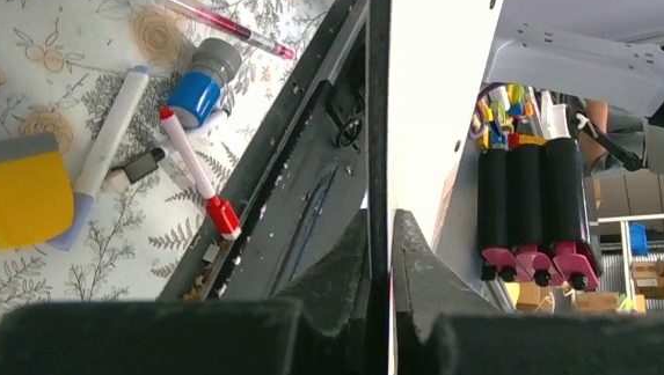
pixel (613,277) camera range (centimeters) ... 393.7
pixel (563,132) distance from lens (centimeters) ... 141.7
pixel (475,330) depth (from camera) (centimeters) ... 3.2
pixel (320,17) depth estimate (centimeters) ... 52.9
